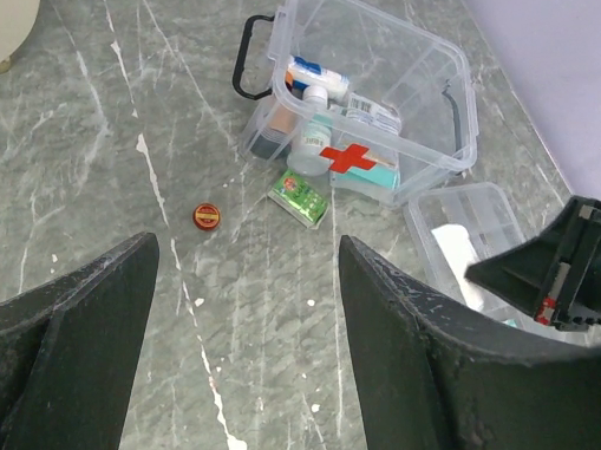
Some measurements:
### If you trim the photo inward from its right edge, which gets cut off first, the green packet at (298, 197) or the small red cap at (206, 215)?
The green packet

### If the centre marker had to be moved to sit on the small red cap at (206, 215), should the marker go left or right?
Left

